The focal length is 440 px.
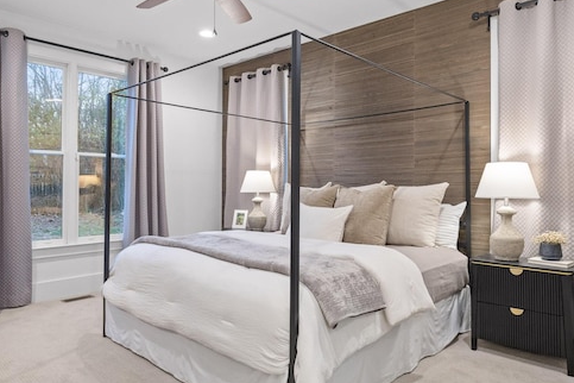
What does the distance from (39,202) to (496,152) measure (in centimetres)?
403

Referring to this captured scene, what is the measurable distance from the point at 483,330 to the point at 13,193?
384cm

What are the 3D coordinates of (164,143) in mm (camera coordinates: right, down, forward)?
(-1376, -544, 4978)

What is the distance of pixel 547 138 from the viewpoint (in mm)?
2878

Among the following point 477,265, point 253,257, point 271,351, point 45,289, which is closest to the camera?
point 271,351

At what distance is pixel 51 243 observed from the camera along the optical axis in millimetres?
4266

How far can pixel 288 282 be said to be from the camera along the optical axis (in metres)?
2.01

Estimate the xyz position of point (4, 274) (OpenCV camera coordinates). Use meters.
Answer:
(-2.41, 0.70, 3.82)

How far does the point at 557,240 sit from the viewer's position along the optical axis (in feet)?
8.69

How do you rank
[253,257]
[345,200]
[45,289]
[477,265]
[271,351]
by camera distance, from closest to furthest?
[271,351] → [253,257] → [477,265] → [345,200] → [45,289]

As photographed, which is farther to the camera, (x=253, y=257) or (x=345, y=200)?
(x=345, y=200)

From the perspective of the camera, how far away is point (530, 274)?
8.54 ft

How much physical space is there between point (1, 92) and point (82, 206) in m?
1.27

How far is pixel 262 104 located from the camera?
481 centimetres

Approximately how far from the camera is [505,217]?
9.30 feet

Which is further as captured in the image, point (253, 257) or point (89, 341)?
point (89, 341)

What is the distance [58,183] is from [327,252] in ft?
10.1

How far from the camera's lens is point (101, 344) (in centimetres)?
301

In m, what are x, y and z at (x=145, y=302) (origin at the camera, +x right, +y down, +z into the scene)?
(-0.82, 0.65, 2.60)

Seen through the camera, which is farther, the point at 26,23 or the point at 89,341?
the point at 26,23

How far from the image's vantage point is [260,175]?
180 inches

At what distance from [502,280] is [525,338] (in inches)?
14.2

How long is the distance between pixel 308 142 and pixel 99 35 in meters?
2.36
